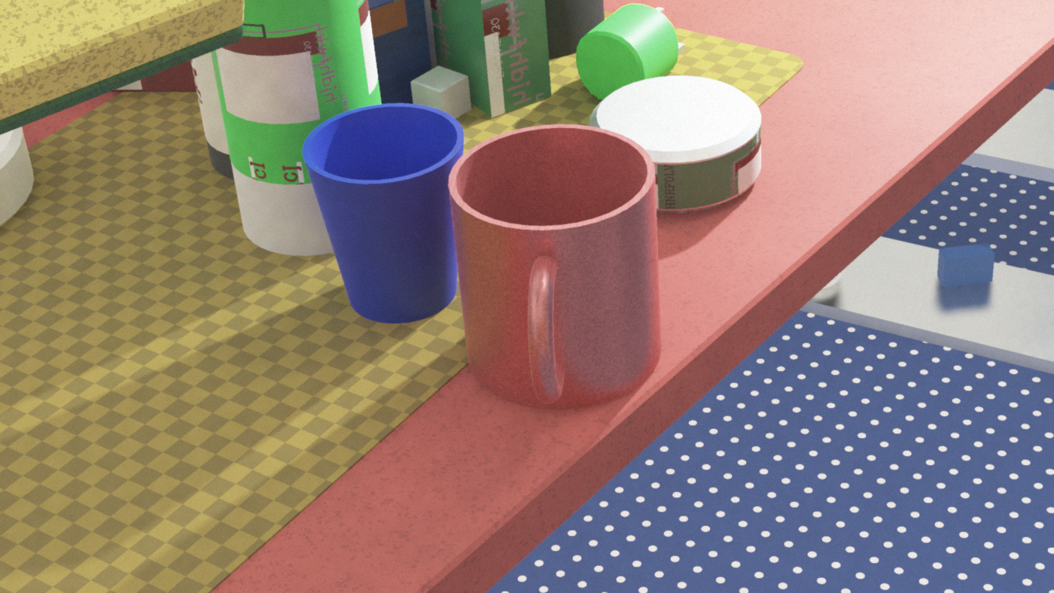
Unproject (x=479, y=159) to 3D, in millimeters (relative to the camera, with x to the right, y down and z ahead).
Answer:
(-20, -59, 790)

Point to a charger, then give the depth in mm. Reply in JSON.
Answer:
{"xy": [627, 50], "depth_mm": 972}

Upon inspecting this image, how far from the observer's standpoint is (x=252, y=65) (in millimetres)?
840

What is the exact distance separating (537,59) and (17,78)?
508mm

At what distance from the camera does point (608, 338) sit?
2.512 ft

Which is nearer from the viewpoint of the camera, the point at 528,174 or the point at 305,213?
the point at 528,174

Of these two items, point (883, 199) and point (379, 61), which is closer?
point (883, 199)

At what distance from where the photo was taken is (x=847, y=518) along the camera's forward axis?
1.95m

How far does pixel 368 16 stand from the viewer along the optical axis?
863 mm

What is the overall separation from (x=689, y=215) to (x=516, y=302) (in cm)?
17.5

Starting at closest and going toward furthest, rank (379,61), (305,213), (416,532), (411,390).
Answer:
(416,532) → (411,390) → (305,213) → (379,61)

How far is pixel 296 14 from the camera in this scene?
0.82m

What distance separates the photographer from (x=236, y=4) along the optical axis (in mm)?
542

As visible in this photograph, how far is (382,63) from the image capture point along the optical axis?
99.2 cm

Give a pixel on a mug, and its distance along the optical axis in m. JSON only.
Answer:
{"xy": [558, 264], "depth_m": 0.740}

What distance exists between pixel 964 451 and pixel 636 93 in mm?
1205

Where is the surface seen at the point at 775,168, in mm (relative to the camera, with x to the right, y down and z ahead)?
(125, -64, 933)

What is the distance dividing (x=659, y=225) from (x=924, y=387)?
1.30 meters

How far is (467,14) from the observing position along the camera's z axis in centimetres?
97.5
